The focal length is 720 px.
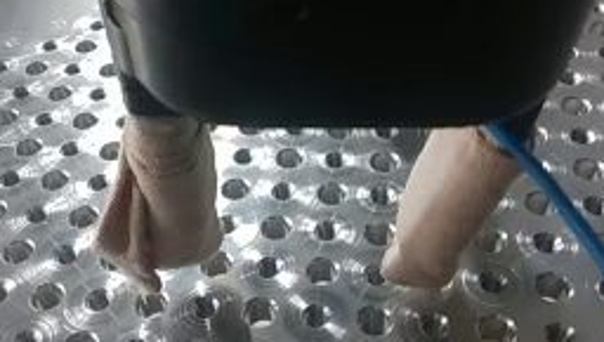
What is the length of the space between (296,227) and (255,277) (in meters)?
0.02

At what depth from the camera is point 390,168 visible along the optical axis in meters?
0.21

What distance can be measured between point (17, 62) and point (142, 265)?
0.15 meters

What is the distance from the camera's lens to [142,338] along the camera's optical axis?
174 mm

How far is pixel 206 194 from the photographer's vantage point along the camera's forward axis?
0.461 ft

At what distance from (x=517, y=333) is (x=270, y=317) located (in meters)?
0.06

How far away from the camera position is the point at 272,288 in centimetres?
18.2

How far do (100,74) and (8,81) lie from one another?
33mm

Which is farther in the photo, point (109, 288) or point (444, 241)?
point (109, 288)

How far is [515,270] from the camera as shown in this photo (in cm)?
18.2

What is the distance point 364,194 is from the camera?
0.20m

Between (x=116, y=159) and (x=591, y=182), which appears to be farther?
(x=116, y=159)

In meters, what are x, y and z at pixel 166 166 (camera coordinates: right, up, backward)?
(-0.025, 0.001, -0.129)

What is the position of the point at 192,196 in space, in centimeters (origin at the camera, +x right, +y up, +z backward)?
(-2.1, -0.5, -13.7)

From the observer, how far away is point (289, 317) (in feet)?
0.58

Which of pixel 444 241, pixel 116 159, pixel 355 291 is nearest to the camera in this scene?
pixel 444 241

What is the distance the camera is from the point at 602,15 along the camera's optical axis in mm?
261

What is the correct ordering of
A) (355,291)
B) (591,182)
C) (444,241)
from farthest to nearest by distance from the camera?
(591,182)
(355,291)
(444,241)

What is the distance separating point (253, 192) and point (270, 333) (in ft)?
0.16

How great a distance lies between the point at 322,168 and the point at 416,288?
0.166 ft

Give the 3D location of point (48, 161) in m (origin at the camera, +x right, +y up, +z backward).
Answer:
(-0.080, 0.003, -0.224)

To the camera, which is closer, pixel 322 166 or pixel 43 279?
pixel 43 279

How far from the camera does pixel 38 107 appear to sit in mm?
244
